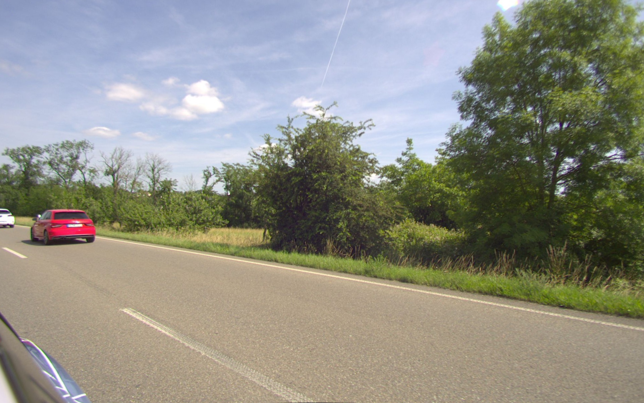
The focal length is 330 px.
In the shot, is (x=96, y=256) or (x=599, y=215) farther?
(x=599, y=215)

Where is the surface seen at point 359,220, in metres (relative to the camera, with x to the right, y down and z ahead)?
(1.55, 0.71, 12.12)

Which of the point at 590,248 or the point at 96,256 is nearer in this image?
the point at 96,256

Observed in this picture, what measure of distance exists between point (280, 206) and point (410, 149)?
15.7 meters

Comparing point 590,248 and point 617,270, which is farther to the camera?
point 590,248

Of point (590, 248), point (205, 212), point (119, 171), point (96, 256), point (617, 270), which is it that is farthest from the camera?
point (119, 171)

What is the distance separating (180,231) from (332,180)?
16475mm

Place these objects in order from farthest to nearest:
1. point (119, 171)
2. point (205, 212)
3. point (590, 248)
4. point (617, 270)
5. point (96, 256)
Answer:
point (119, 171) → point (205, 212) → point (590, 248) → point (617, 270) → point (96, 256)

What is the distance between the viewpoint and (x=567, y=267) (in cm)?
1117

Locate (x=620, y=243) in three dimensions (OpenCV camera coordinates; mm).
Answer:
(10191, 1403, 11234)

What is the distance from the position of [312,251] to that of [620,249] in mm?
10507

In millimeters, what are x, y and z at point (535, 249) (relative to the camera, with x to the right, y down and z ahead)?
(7650, 1682, 11727)

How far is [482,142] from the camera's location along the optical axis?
13212 mm

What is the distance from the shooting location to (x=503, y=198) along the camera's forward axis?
12279mm

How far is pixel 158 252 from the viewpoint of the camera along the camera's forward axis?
1175cm

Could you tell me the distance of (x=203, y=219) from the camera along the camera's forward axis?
2893cm

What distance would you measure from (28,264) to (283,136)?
8.30 m

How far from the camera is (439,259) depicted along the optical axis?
16.0 metres

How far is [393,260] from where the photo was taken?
14.7 metres

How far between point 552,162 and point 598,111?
10.3 feet

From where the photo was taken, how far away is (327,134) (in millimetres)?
11323

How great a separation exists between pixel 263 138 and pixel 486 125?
9771mm

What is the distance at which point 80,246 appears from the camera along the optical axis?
13470mm
